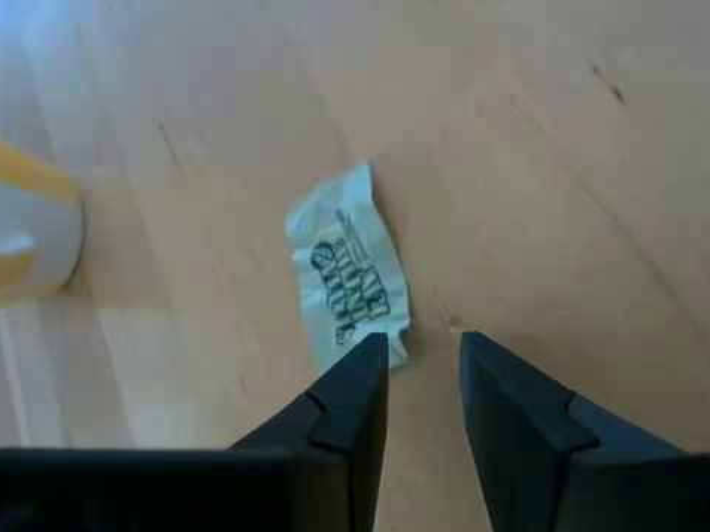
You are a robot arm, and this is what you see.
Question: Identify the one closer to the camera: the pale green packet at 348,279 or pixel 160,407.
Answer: pale green packet at 348,279

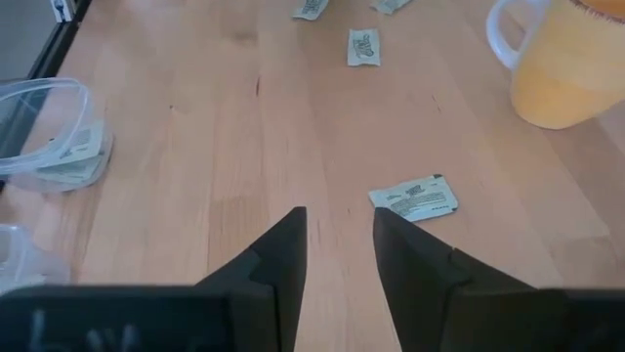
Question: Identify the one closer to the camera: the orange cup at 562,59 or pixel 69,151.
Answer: orange cup at 562,59

